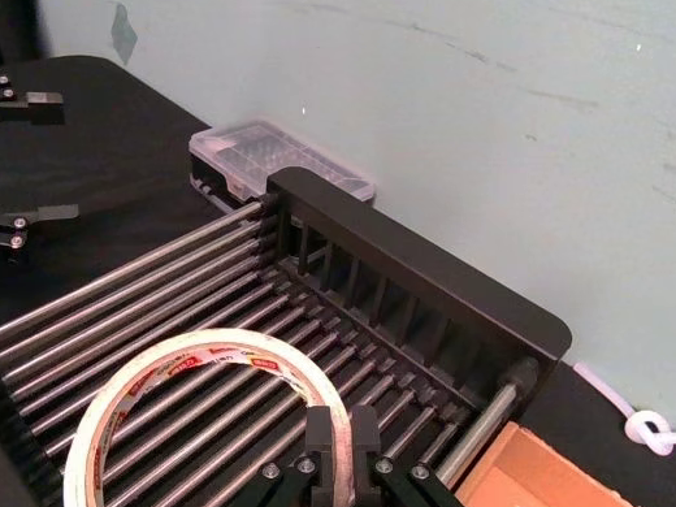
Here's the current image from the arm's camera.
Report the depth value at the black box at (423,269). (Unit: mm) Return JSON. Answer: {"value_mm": 294}
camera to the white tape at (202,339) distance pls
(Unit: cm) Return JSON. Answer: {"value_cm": 18.7}
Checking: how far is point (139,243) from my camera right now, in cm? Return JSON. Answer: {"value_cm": 41.3}
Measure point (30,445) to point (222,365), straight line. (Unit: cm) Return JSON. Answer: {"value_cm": 11.0}
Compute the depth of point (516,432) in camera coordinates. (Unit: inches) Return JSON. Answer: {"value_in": 11.0}
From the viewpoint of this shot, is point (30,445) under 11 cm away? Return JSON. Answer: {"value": false}
